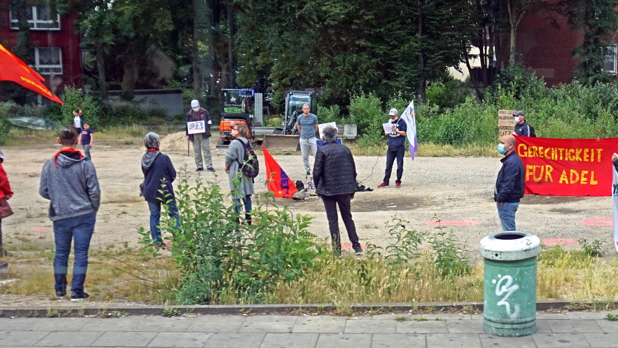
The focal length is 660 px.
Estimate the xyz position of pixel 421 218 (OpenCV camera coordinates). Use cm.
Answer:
(185, 74, 1098)

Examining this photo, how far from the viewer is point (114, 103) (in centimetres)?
4316

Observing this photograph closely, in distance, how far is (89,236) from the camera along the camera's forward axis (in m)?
6.46

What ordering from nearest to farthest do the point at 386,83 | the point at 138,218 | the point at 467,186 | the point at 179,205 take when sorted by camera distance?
the point at 179,205, the point at 138,218, the point at 467,186, the point at 386,83

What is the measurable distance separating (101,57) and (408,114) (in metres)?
31.8

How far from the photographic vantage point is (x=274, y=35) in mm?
35938

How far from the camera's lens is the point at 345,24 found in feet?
117

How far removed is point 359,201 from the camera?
1300 cm

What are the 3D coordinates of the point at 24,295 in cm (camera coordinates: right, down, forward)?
(-287, 123, 670)

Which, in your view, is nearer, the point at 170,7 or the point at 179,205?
the point at 179,205

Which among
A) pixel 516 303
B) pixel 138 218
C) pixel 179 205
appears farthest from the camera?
pixel 138 218

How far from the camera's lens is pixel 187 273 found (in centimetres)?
652

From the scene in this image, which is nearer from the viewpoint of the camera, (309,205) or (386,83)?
(309,205)

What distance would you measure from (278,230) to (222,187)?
337 inches

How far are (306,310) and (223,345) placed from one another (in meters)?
1.09

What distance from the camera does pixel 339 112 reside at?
3381cm

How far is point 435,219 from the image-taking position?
10734 millimetres

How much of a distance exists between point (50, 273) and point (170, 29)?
32.2 meters

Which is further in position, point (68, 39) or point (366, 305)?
point (68, 39)

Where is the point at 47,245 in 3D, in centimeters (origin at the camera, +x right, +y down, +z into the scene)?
(-356, 97, 905)

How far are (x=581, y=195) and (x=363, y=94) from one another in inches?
680

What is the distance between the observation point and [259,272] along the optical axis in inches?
254

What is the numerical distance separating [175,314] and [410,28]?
3090cm
